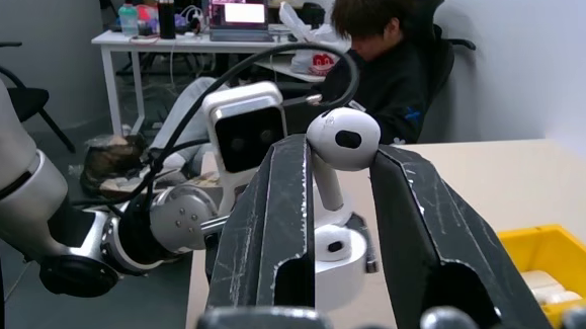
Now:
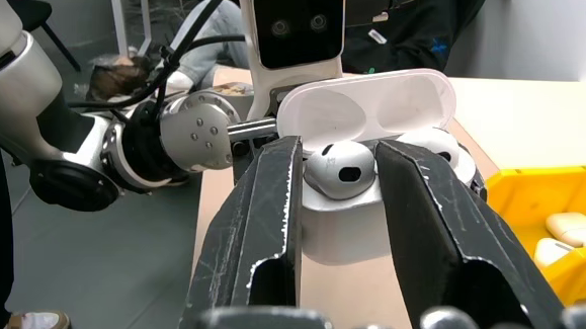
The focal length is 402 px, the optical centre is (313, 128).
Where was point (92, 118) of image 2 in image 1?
[92, 214]
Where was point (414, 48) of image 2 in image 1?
[390, 116]
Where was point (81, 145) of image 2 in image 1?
[84, 239]
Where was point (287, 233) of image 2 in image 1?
on the gripper
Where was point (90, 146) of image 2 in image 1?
[92, 239]
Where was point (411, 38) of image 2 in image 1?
[387, 107]
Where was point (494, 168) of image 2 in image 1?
hidden
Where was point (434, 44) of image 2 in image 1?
[408, 111]
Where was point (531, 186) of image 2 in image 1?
hidden
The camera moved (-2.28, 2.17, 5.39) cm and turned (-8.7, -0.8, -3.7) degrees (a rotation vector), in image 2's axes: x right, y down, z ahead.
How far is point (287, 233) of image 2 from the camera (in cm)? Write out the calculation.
Same point in image 1: it moves with the camera, so can't triangulate
Estimated depth ≈ 6.1 cm
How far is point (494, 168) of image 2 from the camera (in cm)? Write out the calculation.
Same point in image 1: hidden, so can't triangulate
Estimated depth ≈ 53.2 cm
